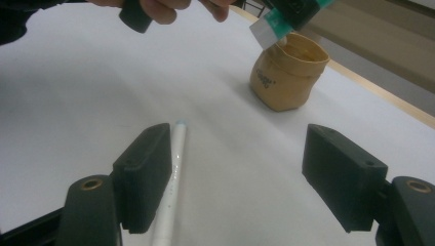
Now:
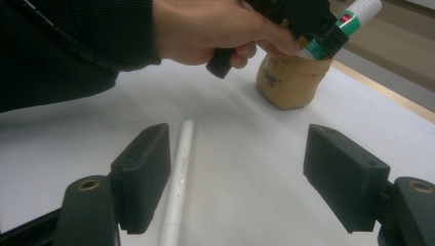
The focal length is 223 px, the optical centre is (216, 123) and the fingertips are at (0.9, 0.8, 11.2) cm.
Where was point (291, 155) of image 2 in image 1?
[288, 156]
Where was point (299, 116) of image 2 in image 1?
[293, 117]
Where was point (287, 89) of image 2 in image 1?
[282, 91]
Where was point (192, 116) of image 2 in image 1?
[184, 119]
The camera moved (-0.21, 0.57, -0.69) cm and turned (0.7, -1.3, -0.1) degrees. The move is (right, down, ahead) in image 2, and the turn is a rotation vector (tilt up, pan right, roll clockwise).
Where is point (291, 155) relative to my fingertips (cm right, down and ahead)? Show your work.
Match in image 1: (288, 156)
Lens distortion: small
With the camera's turn undone = (288, 156) rotated by (-0.7, 1.3, 0.1) degrees = (294, 159)
Shift in y = 159 − 155 = 4 px, too small to triangulate
Estimated depth ≈ 24.3 cm
Right of the camera = (x − centre x) × depth / focal length = (291 − 216) × 24.3 / 223 = 8.2 cm
Down from the camera = (y − centre y) × depth / focal length = (155 − 123) × 24.3 / 223 = 3.5 cm
Offset = (right, down, depth) − fingertips = (8.2, 3.5, 24.3) − (0.9, 0.8, 11.2) = (7.3, 2.7, 13.1) cm
If I closed now, would that point be between the fingertips? no
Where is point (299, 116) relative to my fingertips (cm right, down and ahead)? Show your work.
Match in image 1: (293, 117)
Lens distortion: small
With the camera's turn undone = (293, 117) rotated by (-0.7, 1.3, 0.1) degrees = (299, 120)
Shift in y = 120 − 116 = 4 px, too small to triangulate
Estimated depth ≈ 29.7 cm
Right of the camera = (x − centre x) × depth / focal length = (299 − 216) × 29.7 / 223 = 11.1 cm
Down from the camera = (y − centre y) × depth / focal length = (116 − 123) × 29.7 / 223 = -0.9 cm
Offset = (right, down, depth) − fingertips = (11.1, -0.9, 29.7) − (0.9, 0.8, 11.2) = (10.2, -1.7, 18.5) cm
If I closed now, would that point be between the fingertips? no
